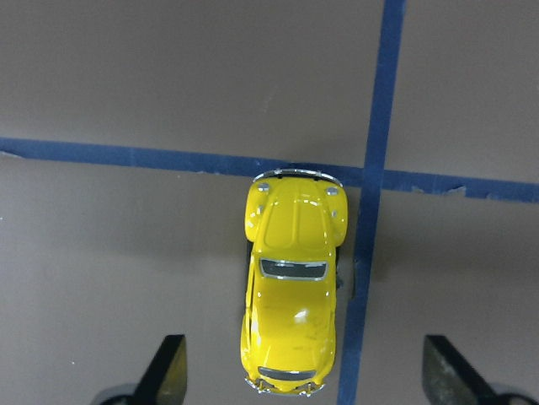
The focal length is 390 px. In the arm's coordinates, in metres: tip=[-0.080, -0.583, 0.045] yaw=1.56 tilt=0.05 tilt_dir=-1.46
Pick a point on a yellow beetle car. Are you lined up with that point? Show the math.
Yellow beetle car: at (290, 294)
Going straight down, the gripper lands at: (301, 336)
Error right in the picture ≈ -0.004 m
Error up in the picture ≈ 0.018 m
Picture right, in the arm's axes = (cos(yaw), sin(yaw)) = (cos(1.56), sin(1.56)) = (0.011, 1.000)
Picture up, in the arm's axes = (-sin(yaw), cos(yaw)) = (-1.000, 0.011)
Move = error right · picture right + error up · picture up = -0.004 · (0.011, 1.000) + 0.018 · (-1.000, 0.011) = (-0.018, -0.004) m
Goal = tip + move = (-0.080, -0.583) + (-0.018, -0.004) = (-0.098, -0.587) m
Length of the move = √((-0.018)² + (-0.004)²) = 0.018 m
Lined up (within 0.02 m)? 0.018 < 0.02, so yes
